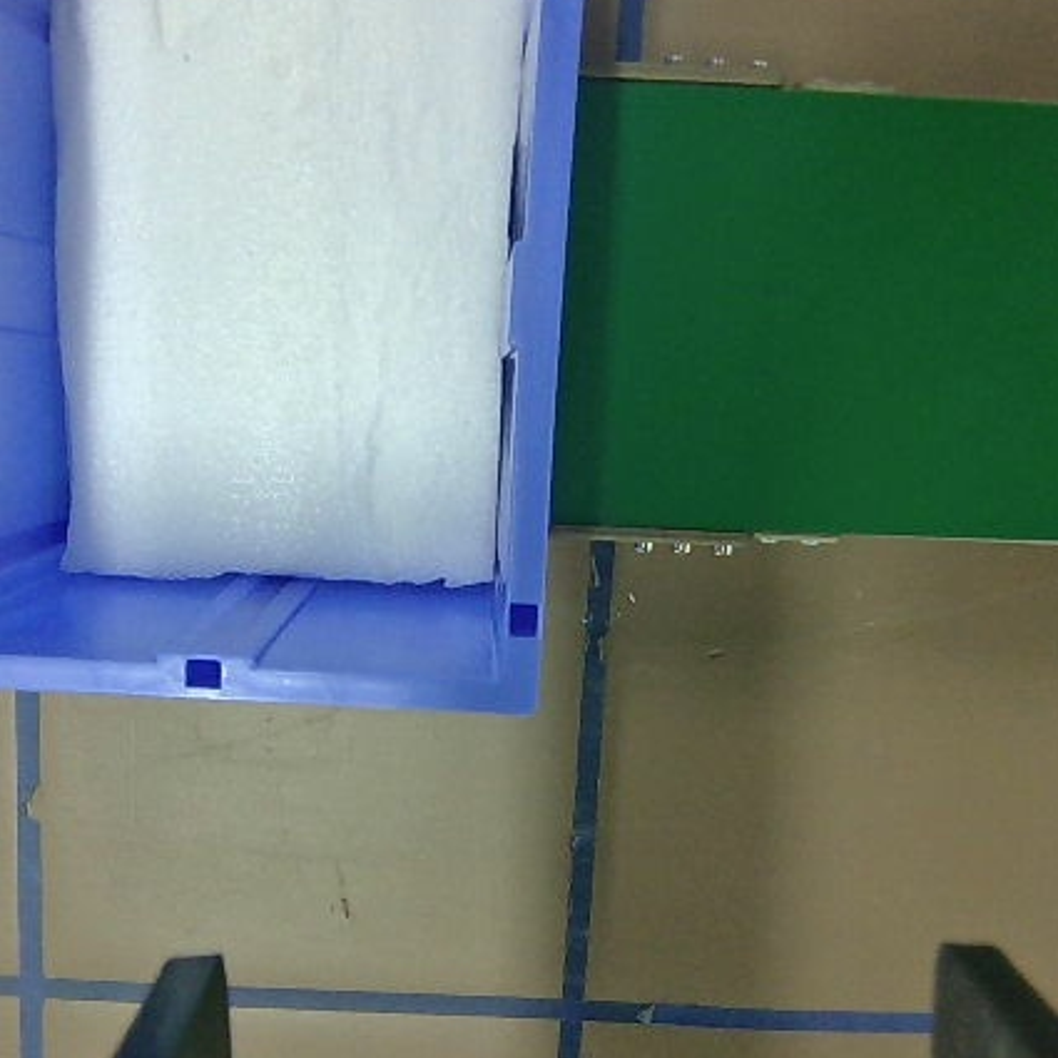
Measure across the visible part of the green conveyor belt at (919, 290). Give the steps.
Actual size ≈ 14.6 cm
Edges: (912, 534), (925, 101)
Size in pixels = √((925 - 912)² + (534 - 101)²) = 433 px
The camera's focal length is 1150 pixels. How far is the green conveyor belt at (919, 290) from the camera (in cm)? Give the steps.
Depth = focal length × actual size / size in pixels = 1150 × 14.6 / 433 = 38.8 cm
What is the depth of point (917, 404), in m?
0.400
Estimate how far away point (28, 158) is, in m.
0.412
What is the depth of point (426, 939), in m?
0.509
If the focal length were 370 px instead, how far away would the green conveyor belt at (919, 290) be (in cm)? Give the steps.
Depth = focal length × actual size / size in pixels = 370 × 14.6 / 433 = 12.5 cm
